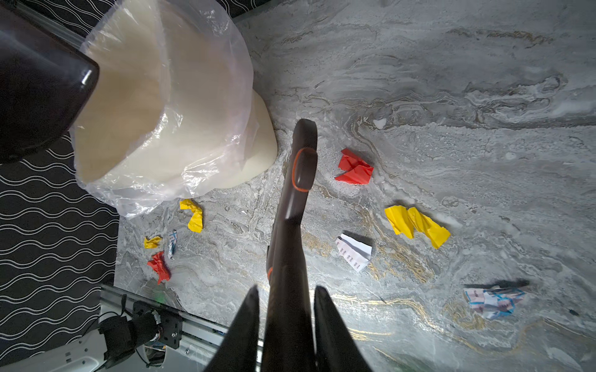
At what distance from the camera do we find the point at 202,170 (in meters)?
0.285

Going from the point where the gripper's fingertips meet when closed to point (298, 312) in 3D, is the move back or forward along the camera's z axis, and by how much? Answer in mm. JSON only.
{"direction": "back", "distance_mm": 18}

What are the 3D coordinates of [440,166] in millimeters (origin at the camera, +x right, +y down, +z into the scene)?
(239, -22, 323)

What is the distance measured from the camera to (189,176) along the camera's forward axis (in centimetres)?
28.3

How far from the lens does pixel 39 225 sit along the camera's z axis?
1.923 feet

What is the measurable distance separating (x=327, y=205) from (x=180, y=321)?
47.2cm

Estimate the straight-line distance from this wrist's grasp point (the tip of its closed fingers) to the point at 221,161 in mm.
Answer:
230

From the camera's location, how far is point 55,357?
1.203 ft

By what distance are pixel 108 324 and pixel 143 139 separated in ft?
1.581

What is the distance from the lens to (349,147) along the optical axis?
389 millimetres

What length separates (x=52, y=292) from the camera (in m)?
0.605

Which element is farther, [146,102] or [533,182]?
[146,102]

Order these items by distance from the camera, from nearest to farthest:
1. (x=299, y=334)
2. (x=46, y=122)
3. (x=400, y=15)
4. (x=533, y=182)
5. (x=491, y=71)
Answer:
(x=299, y=334) → (x=46, y=122) → (x=533, y=182) → (x=491, y=71) → (x=400, y=15)

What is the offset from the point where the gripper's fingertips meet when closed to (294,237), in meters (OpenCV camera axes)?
(0.005, -0.021, 0.021)

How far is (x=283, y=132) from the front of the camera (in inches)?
17.92

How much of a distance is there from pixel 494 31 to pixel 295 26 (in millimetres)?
351

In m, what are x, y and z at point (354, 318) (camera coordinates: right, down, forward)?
(0.116, 0.220, 0.356)

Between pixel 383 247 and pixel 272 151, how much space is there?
0.854 feet

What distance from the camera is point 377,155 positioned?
1.201ft

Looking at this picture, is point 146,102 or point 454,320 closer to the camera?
point 454,320

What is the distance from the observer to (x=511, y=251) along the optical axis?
0.279 metres

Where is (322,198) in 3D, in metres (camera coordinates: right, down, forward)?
(0.067, 0.031, 0.403)

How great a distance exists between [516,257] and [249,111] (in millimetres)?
404

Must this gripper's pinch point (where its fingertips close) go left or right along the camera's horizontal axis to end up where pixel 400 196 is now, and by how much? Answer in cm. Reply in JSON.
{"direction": "right", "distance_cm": 18.9}

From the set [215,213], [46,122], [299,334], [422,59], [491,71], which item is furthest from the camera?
[215,213]

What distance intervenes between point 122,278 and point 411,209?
834 mm

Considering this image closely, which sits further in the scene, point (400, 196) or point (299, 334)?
point (400, 196)
